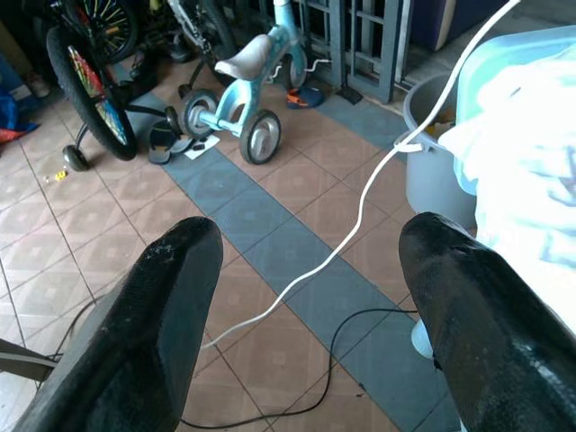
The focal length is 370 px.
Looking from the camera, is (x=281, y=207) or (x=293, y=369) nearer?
(x=293, y=369)

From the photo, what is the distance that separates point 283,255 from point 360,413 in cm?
42.1

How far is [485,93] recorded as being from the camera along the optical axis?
36.9 centimetres

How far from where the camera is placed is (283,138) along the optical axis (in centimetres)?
127.9

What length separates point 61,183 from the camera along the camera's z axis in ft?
4.222

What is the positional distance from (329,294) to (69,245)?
0.806 m

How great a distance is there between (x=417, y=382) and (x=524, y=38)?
26.88 inches

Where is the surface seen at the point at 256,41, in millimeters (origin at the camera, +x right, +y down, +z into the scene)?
(-121, -553, 1180)

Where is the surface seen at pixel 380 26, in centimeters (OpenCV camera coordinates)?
(27.8, -60.2, 118.0)

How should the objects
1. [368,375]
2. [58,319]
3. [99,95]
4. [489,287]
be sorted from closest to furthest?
[489,287], [368,375], [58,319], [99,95]

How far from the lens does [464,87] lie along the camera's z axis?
0.383 meters

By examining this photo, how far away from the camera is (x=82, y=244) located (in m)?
1.112

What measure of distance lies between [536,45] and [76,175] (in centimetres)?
137.9

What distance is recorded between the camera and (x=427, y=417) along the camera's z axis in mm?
747

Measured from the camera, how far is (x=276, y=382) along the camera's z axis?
0.830m

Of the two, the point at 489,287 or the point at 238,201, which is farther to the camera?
the point at 238,201

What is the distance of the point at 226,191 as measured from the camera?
116.9 centimetres

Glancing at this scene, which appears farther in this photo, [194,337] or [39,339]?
[39,339]

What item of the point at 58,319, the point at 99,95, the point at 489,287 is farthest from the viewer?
the point at 99,95

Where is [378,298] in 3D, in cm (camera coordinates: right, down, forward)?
(20.7, 20.7, 90.2)

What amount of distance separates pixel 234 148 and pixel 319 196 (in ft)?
1.233

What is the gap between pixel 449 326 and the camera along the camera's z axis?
0.074m

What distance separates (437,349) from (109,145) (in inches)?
47.91
